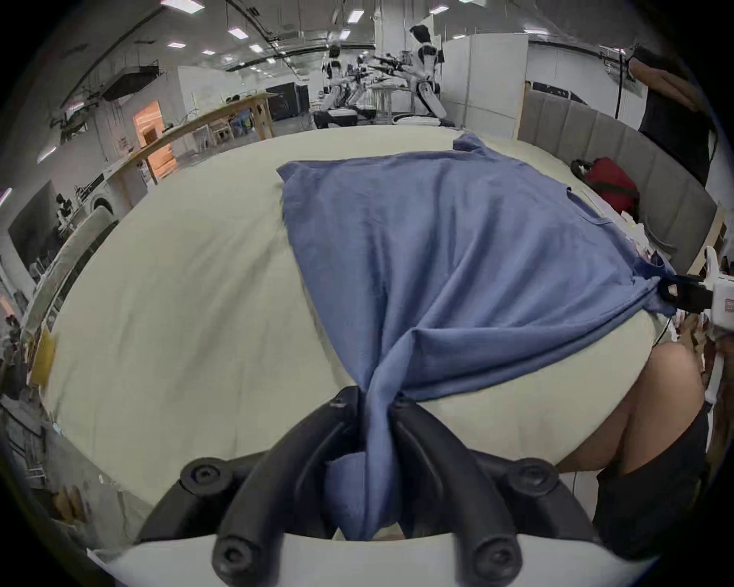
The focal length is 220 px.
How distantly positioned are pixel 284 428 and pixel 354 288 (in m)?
0.113

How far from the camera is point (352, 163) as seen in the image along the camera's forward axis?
350 mm

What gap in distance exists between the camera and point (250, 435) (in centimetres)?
10.5

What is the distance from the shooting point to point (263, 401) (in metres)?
0.120

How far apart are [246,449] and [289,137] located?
1.014 metres

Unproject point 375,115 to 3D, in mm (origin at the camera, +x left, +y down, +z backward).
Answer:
(-182, -3782, -3572)

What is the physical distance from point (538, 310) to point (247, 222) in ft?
1.112

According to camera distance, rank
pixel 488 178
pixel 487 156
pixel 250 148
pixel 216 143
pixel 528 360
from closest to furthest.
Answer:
pixel 528 360 → pixel 488 178 → pixel 487 156 → pixel 250 148 → pixel 216 143

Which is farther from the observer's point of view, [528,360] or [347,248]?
[347,248]

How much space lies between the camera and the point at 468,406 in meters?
0.115

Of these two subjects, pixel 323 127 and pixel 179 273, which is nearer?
pixel 179 273

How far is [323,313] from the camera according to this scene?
0.160 metres

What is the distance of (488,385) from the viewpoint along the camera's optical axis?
116 mm

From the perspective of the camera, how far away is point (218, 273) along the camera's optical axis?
0.195 metres

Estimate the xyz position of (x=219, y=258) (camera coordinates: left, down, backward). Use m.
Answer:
(0.170, -0.041, -0.211)

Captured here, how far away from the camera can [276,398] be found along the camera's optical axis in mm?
122

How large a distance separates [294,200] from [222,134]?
6.940 metres

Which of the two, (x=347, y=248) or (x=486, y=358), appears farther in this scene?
(x=347, y=248)

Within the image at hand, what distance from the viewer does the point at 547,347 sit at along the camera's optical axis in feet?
0.395

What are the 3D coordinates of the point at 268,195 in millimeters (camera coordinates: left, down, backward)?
(159, -159, -305)

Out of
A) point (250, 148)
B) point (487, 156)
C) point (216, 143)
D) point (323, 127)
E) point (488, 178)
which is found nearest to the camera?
point (488, 178)

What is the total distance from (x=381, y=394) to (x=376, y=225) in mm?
171

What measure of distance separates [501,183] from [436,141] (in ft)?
1.260
